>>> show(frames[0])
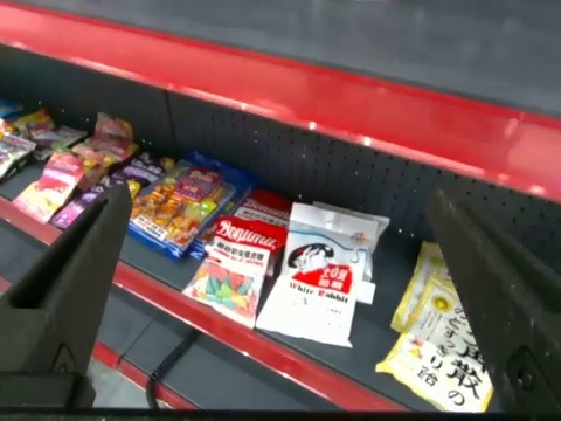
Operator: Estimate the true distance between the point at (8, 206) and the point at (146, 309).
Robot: 430 mm
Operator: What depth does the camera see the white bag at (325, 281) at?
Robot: 591 mm
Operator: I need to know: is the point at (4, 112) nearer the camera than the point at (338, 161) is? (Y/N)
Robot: N
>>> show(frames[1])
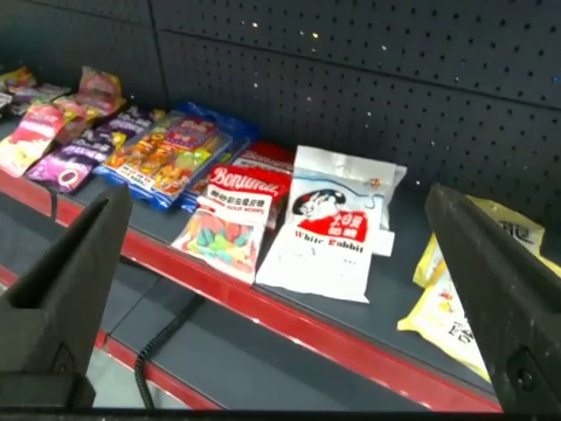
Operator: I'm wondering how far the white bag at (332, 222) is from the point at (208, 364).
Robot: 481 mm
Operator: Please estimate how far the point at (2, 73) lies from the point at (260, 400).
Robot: 986 mm
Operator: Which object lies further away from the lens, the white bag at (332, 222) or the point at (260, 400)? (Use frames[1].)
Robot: the point at (260, 400)
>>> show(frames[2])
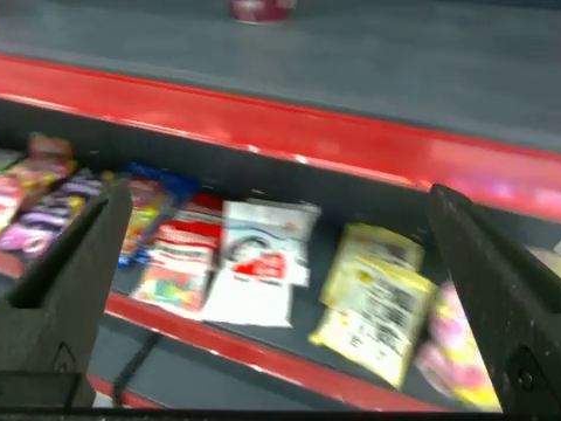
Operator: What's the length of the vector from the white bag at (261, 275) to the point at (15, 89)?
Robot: 428 mm
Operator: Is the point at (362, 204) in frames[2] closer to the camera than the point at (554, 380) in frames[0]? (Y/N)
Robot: N
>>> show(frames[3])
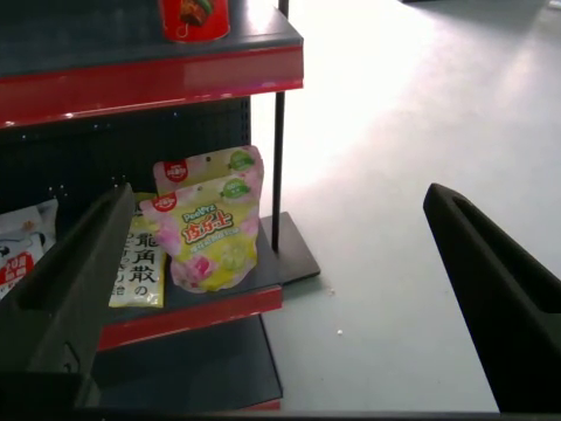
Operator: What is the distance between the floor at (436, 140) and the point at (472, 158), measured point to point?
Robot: 170 mm
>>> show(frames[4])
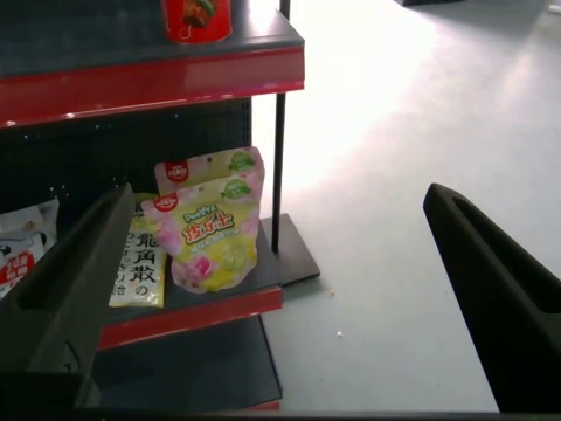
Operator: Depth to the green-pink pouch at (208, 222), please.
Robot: 581 mm
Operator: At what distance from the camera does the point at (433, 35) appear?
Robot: 2590 mm
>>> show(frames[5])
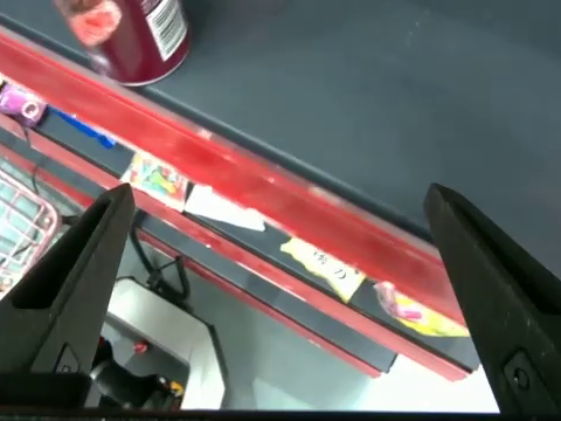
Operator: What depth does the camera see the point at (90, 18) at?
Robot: 183 mm
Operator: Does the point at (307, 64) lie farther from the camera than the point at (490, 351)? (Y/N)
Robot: Y
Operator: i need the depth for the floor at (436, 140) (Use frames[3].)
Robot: 1832 mm
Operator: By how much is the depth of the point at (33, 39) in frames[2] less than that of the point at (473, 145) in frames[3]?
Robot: 1461 mm
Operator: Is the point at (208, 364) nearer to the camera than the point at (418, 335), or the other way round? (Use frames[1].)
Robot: the point at (418, 335)
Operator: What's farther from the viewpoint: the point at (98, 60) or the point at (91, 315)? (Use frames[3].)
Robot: the point at (98, 60)
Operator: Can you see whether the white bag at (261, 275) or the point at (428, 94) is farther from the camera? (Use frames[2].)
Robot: the white bag at (261, 275)
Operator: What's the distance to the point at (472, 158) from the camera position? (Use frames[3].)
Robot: 1777 mm
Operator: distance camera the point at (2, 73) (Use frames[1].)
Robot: 909 mm
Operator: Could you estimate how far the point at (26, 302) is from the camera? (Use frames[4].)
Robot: 76 mm
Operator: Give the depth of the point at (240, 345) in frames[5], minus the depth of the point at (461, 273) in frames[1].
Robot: 964 mm
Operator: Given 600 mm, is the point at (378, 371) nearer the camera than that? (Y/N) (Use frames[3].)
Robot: N
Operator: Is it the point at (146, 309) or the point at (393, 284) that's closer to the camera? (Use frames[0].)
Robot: the point at (393, 284)
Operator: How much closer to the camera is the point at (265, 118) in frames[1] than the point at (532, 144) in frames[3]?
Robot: 1189 mm
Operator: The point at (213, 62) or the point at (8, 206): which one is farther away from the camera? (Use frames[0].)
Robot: the point at (8, 206)
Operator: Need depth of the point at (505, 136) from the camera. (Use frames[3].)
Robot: 1899 mm
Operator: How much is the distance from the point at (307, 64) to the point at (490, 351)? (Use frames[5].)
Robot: 192 mm
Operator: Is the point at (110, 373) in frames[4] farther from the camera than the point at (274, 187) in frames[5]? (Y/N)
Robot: Y
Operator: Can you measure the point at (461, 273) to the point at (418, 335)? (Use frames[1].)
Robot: 382 mm
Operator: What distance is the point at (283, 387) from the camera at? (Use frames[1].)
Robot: 784 mm
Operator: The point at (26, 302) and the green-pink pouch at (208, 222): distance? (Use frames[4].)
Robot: 508 mm
